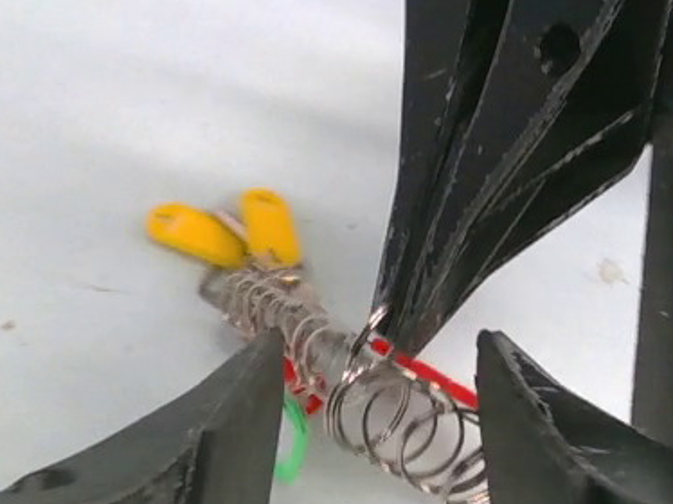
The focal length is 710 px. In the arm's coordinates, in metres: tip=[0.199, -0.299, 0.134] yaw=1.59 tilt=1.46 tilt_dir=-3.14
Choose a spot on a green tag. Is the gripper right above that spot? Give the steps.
Green tag: pixel (290, 463)
Going straight down, the gripper lands at: (333, 498)
Error right in the picture ≈ -0.016 m
Error up in the picture ≈ 0.010 m
Picture right, in the arm's axes = (cos(yaw), sin(yaw)) = (cos(1.59), sin(1.59)) = (-0.019, 1.000)
Picture up, in the arm's axes = (-sin(yaw), cos(yaw)) = (-1.000, -0.019)
Move = error right × picture right + error up × picture up = -0.016 × (-0.019, 1.000) + 0.010 × (-1.000, -0.019) = (-0.010, -0.016) m
Goal = tip + move = (0.199, -0.299) + (-0.010, -0.016) = (0.189, -0.315) m
Length of the move = √((-0.010)² + (-0.016)²) = 0.019 m
Lined up (within 0.02 m)? 0.019 < 0.02, so yes
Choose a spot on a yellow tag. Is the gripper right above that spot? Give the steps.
Yellow tag: pixel (189, 229)
Going straight down, the gripper lands at: (333, 498)
Error right in the picture ≈ -0.065 m
Error up in the picture ≈ 0.105 m
Picture right, in the arm's axes = (cos(yaw), sin(yaw)) = (cos(1.59), sin(1.59)) = (-0.019, 1.000)
Picture up, in the arm's axes = (-sin(yaw), cos(yaw)) = (-1.000, -0.019)
Move = error right × picture right + error up × picture up = -0.065 × (-0.019, 1.000) + 0.105 × (-1.000, -0.019) = (-0.104, -0.067) m
Goal = tip + move = (0.199, -0.299) + (-0.104, -0.067) = (0.095, -0.366) m
Length of the move = √((-0.104)² + (-0.067)²) = 0.124 m
Lined up (within 0.02 m)? 0.124 ≥ 0.02, so no
